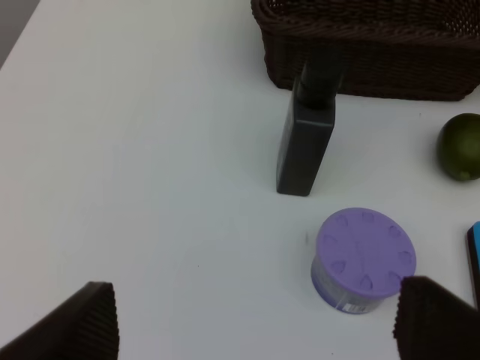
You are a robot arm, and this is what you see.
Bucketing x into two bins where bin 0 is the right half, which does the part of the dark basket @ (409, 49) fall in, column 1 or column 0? column 0
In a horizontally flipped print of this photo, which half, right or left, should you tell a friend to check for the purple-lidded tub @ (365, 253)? left
